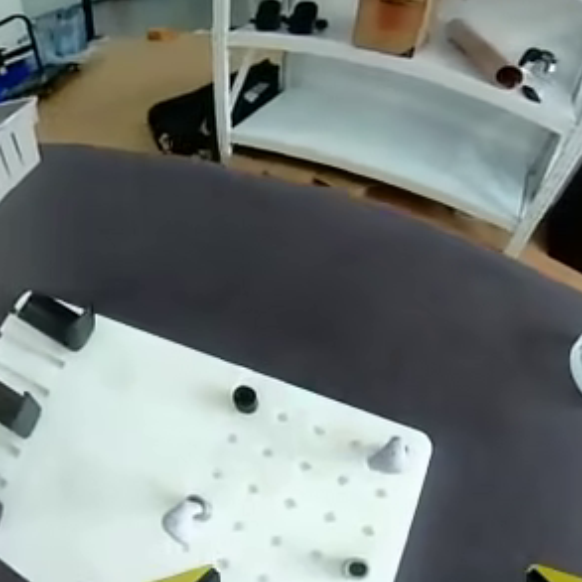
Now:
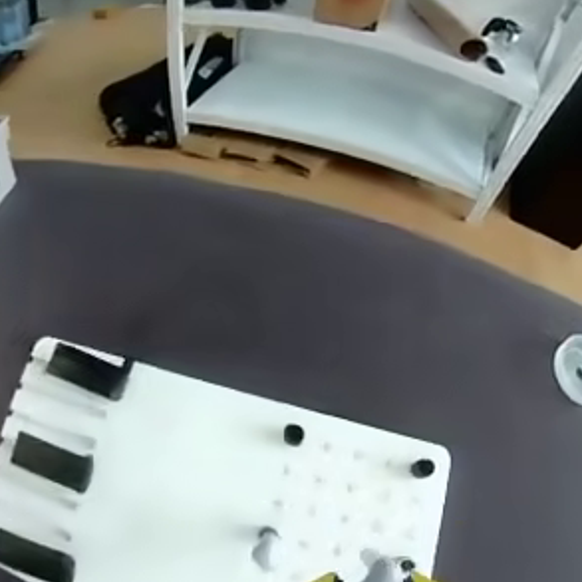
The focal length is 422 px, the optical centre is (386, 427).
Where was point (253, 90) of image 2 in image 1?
[296, 115]
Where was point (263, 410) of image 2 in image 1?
[219, 371]
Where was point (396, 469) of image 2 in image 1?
[362, 452]
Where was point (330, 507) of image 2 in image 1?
[276, 486]
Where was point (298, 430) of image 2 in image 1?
[251, 394]
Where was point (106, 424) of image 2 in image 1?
[62, 373]
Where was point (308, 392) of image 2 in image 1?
[278, 362]
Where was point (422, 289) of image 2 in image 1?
[418, 267]
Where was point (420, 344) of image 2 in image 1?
[409, 321]
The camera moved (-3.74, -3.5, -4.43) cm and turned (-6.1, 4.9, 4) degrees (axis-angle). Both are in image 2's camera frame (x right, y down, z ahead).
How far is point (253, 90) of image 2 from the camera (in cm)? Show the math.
In image 1: (296, 115)
Lens distortion: too large to triangulate
Depth by eye ~ 113.8 cm
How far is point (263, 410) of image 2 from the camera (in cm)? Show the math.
In image 1: (219, 371)
Lens distortion: too large to triangulate
Depth by eye ~ 24.8 cm
